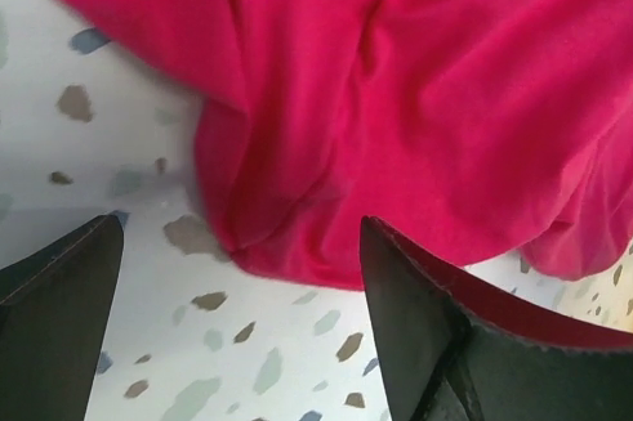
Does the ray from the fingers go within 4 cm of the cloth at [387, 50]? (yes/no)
No.
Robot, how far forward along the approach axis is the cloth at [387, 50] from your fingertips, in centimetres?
4.6
